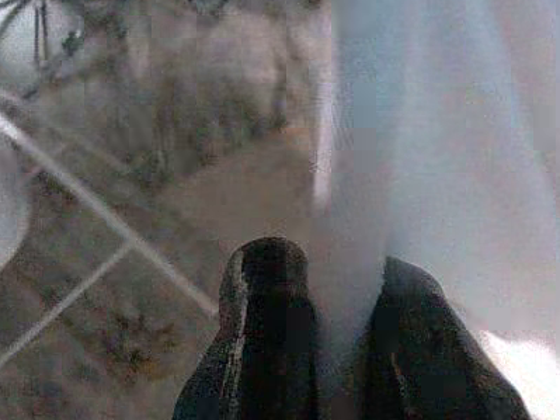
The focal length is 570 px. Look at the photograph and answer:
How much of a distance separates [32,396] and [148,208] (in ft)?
1.282

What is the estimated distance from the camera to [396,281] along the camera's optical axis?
7.2 cm

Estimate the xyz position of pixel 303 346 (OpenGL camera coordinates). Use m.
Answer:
(0.003, -0.016, -0.064)

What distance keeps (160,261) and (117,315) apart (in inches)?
7.84

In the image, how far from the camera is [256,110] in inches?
40.86

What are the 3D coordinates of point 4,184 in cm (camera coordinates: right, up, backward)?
(-32.4, 2.9, -66.8)

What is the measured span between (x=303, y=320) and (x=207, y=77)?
1115 millimetres

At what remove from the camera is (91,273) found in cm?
103.7

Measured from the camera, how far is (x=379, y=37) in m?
0.068

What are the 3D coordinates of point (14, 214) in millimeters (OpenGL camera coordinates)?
(-305, -5, -650)

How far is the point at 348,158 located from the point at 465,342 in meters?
0.026

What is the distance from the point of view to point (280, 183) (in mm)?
946

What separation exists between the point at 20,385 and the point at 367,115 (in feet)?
3.630

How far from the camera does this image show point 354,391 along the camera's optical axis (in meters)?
0.071

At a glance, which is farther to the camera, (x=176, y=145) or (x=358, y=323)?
(x=176, y=145)

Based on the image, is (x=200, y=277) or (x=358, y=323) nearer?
(x=358, y=323)

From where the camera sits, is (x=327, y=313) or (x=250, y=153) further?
(x=250, y=153)

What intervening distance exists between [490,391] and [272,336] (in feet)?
0.082

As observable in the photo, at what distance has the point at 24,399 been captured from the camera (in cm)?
98.9

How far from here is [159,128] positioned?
1140 millimetres

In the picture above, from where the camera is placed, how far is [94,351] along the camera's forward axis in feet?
3.168
